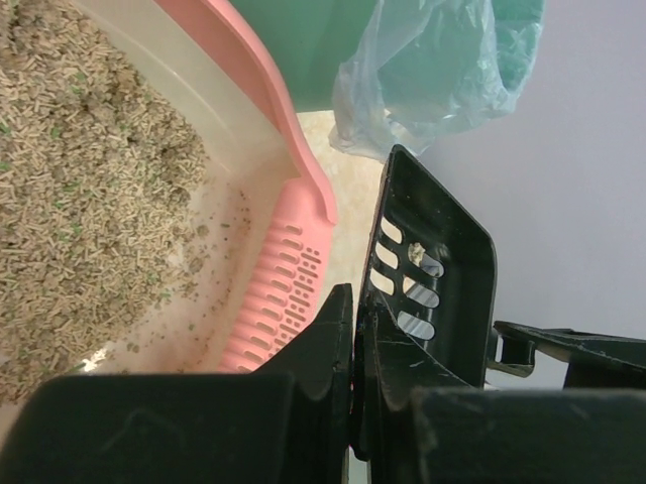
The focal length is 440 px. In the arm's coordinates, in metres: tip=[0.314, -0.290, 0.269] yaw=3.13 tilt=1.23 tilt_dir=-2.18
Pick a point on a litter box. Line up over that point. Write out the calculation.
Litter box: pixel (249, 299)
Spot straight below the gripper: (40, 276)
Offset right in the image ≈ 0.121 m
Offset up in the image ≈ -0.022 m
Image right, in the arm's axes = (cos(yaw), sin(yaw)) = (cos(3.13), sin(3.13)) = (-1.000, 0.012)
Image up, in the arm's axes = (-sin(yaw), cos(yaw)) = (-0.012, -1.000)
Move = offset right × image right + offset up × image up = 0.121 × (-1.000, 0.012) + (-0.022) × (-0.012, -1.000) = (-0.121, 0.023) m
Target = tip + move = (0.314, -0.290) + (-0.121, 0.023) = (0.193, -0.267) m
Distance to move = √((-0.121)² + 0.023²) = 0.123 m
Lined up to begin with (within 0.02 m)? 0.123 ≥ 0.02, so no
